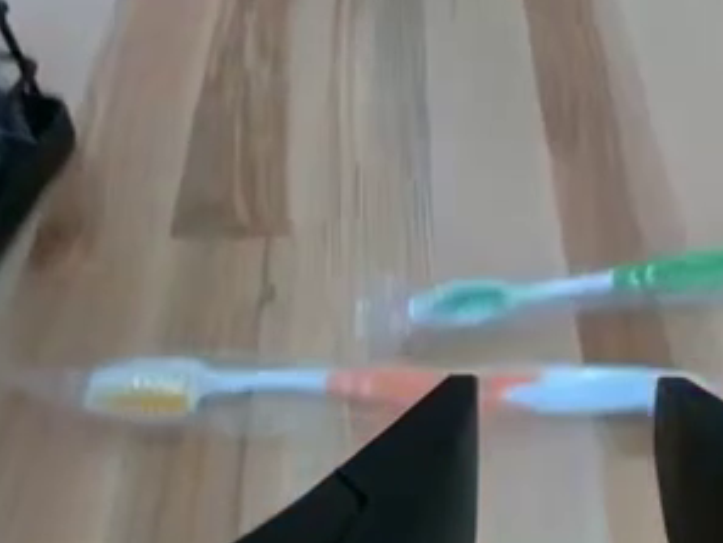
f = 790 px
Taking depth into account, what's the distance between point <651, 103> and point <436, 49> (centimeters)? About 9.1 centimeters, straight-line.
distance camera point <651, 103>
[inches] The camera is 11.8 inches from point <651, 103>.
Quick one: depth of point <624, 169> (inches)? It's 11.0 inches away.
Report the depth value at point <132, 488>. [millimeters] Somewhere near 223 millimeters.
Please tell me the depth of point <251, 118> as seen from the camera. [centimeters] 30.9 centimeters from the camera.
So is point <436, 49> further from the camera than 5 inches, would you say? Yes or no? yes
